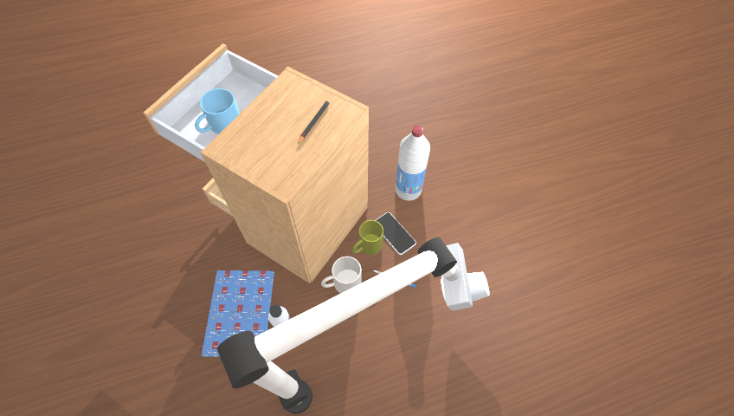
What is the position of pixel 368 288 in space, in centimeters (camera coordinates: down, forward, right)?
(15.6, 91.3, 0.3)

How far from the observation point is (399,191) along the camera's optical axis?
1.51 meters

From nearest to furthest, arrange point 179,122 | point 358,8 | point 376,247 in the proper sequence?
1. point 179,122
2. point 376,247
3. point 358,8

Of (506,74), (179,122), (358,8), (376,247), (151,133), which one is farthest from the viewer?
(358,8)

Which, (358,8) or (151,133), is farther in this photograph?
(358,8)

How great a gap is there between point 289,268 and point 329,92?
0.54 m

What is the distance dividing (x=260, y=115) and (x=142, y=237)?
65.9cm

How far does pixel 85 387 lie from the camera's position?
1.24m

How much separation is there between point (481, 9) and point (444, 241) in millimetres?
1117

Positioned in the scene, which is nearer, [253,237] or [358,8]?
[253,237]

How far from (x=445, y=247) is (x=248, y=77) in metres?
0.70

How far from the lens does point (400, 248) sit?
1.44m

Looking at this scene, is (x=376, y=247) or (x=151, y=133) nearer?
(x=376, y=247)

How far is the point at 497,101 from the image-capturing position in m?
1.74

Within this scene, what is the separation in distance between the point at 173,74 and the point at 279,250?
0.95 meters

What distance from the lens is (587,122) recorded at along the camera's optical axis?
1697mm

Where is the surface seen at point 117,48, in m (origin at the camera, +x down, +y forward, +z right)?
(-0.635, 1.871, -0.998)

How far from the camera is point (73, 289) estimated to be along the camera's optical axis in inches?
54.21

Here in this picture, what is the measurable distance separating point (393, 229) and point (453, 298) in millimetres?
400

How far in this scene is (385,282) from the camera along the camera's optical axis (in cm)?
93.7

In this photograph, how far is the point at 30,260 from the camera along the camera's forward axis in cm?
142.2

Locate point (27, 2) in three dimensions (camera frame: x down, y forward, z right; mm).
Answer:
(-881, 2007, -1457)

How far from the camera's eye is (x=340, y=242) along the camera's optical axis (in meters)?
1.45
